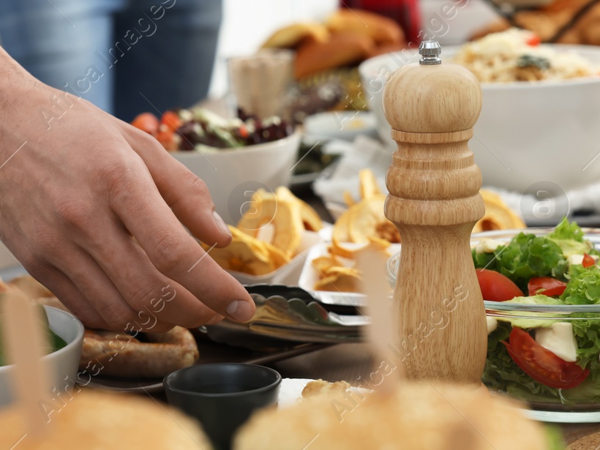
Of the cherry tomato half seen at (543, 362) and the wooden pepper grinder, name the bigger one.

the wooden pepper grinder

how wide would u say the wooden pepper grinder is

around 5.6 cm

which is deeper the white ceramic bowl seen at (544, 120) or the cherry tomato half seen at (543, 362)

the white ceramic bowl

